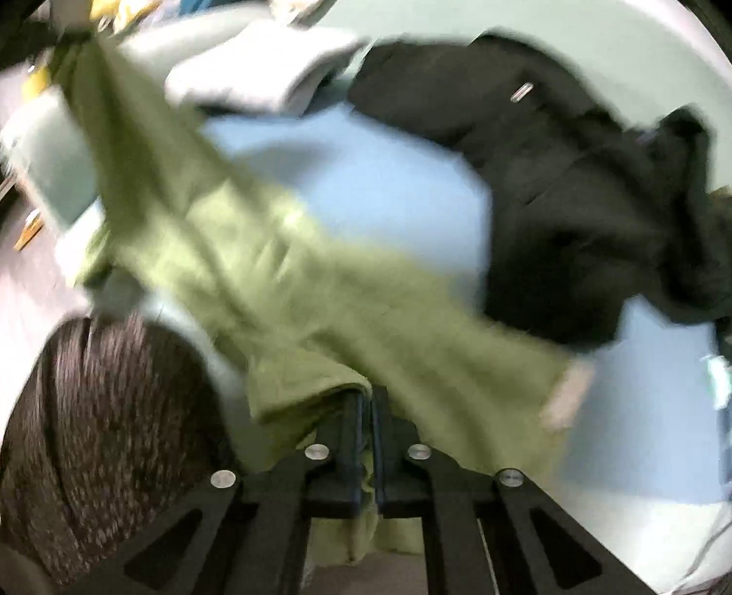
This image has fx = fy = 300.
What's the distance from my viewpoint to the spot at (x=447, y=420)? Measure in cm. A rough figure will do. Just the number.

16

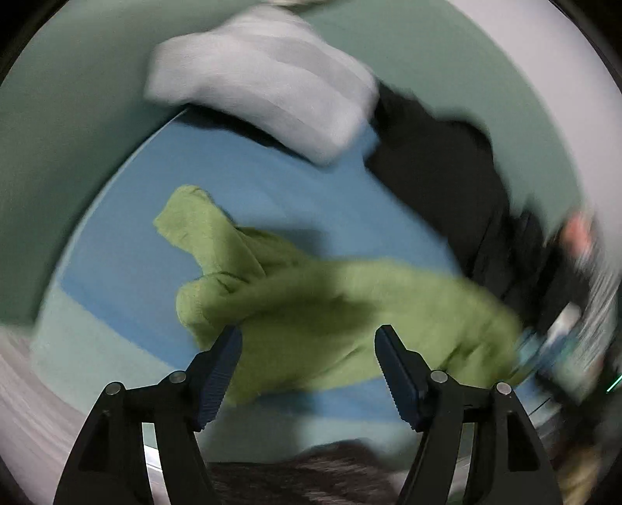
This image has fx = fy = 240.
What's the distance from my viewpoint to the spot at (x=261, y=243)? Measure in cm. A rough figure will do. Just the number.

23

